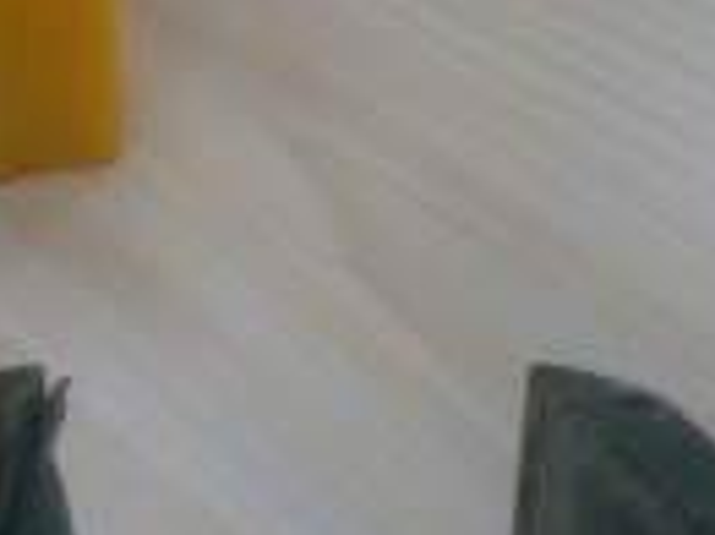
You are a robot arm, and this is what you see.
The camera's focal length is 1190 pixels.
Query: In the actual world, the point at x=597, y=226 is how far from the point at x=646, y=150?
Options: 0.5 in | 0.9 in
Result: 0.9 in
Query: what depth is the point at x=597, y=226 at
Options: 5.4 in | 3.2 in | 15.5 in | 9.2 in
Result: 9.2 in
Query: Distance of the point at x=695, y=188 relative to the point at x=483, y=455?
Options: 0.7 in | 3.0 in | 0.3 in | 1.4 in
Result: 3.0 in
